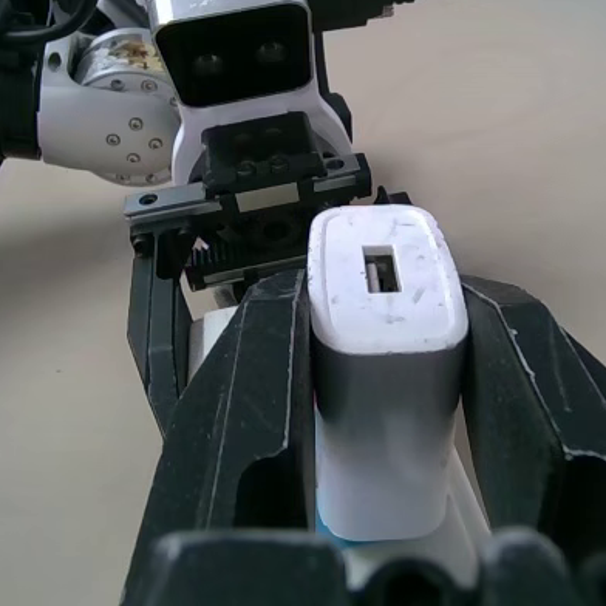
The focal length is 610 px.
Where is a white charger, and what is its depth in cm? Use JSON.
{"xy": [387, 297], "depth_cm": 8.6}
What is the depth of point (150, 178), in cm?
27.4
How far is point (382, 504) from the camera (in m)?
0.10
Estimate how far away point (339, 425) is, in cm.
8.9
